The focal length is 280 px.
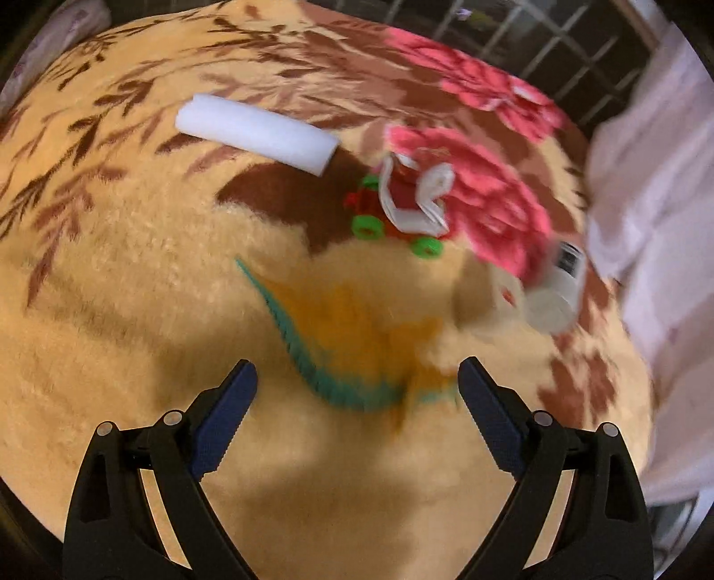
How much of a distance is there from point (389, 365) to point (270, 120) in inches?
6.41

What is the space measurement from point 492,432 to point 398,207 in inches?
4.43

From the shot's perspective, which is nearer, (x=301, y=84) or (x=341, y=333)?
(x=341, y=333)

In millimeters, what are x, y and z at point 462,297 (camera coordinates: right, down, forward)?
(68, 4, 172)

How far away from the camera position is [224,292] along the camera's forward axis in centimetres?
12.8

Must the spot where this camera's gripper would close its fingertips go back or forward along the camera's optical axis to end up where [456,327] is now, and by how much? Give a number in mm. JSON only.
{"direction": "forward", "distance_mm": 37}

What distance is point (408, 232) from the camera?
5.66 inches

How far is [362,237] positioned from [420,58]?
0.36m

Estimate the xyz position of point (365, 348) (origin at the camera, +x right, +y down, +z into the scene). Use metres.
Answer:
(0.003, 0.023, 0.110)

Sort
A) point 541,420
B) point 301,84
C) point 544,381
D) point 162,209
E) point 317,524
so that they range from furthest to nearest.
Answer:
point 301,84 > point 544,381 > point 162,209 > point 317,524 > point 541,420

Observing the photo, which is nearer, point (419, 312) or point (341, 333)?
point (341, 333)

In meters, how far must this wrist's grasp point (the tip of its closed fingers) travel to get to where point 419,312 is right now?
0.05

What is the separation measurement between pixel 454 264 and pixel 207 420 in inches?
6.84

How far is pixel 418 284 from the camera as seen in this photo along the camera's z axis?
17.0cm

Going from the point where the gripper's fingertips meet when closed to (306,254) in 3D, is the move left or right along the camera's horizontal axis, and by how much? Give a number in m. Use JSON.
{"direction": "left", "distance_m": 0.029}

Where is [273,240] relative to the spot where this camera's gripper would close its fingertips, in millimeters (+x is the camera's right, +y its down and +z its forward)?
(-49, -64, 20)

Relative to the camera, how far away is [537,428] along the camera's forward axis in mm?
61

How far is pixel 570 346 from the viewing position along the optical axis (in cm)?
20.2

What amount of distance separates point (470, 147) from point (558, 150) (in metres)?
0.27

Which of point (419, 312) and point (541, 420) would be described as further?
point (419, 312)

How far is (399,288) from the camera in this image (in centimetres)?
16.5

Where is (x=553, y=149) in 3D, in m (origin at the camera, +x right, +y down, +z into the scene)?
(0.328, -0.237, 0.332)

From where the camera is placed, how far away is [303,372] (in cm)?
10.8

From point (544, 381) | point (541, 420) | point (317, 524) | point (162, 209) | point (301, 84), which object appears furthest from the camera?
point (301, 84)

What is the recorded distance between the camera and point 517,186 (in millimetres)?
248

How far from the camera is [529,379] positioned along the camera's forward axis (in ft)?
0.53

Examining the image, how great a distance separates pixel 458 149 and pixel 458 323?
17.4 cm
